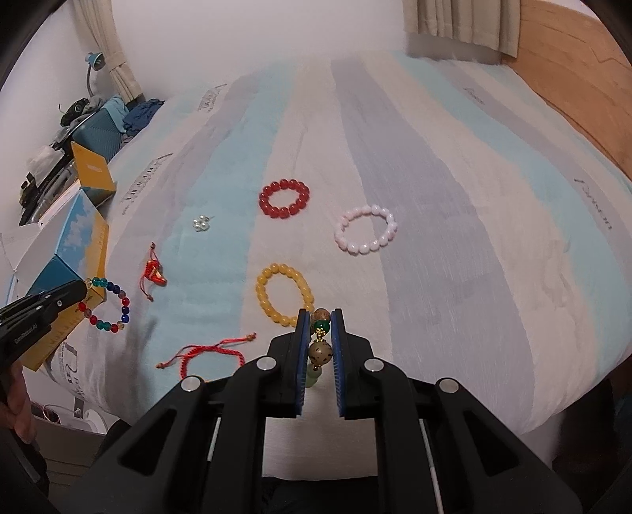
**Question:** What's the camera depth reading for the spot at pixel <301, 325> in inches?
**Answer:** Approx. 4.1 inches

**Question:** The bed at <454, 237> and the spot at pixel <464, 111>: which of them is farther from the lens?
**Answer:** The spot at pixel <464, 111>

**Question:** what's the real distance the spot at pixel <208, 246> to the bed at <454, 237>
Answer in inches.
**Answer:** Approx. 12.3 inches

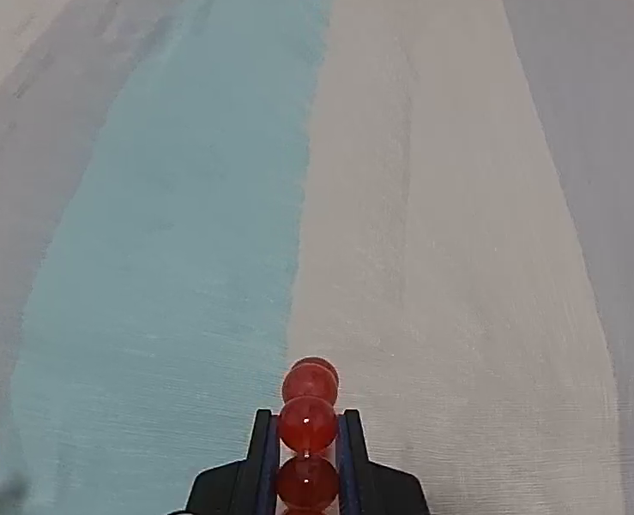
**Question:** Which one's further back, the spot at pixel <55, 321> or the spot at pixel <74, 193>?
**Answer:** The spot at pixel <74, 193>

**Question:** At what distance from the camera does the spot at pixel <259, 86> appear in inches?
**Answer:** Approx. 13.9 inches

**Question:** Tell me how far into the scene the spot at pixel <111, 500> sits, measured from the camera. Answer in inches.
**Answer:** Approx. 7.8 inches

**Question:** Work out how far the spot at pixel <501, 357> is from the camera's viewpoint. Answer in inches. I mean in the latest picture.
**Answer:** Approx. 8.8 inches

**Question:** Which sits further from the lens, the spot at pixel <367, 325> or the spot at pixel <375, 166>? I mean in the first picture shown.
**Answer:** The spot at pixel <375, 166>

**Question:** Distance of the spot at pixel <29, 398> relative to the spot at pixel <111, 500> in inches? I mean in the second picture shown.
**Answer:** Approx. 2.8 inches

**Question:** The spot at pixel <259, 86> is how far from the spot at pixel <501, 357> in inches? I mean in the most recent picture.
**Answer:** Approx. 9.5 inches

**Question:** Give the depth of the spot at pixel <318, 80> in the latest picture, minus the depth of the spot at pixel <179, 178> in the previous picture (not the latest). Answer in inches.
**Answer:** -3.5 inches

